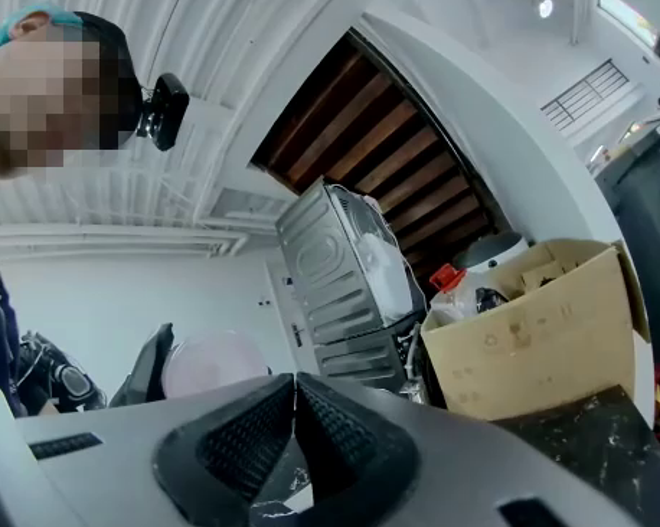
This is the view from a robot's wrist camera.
Looking through the camera, the spot at 340,346 is about 1.1 meters away.
The spot at 166,203 appears at a camera distance of 1.8 meters.
The spot at 212,232 has a depth from the camera of 2.1 meters.
The spot at 496,209 is farther from the camera than the spot at 136,341 by 0.5 meters.
From the viewpoint of this photo, the spot at 239,197 is 2.1 meters away.
The distance from the camera to the spot at 147,187 comes out to 1.5 meters.
The vector from the spot at 496,209 to the spot at 136,341 has a length of 3.9 meters.
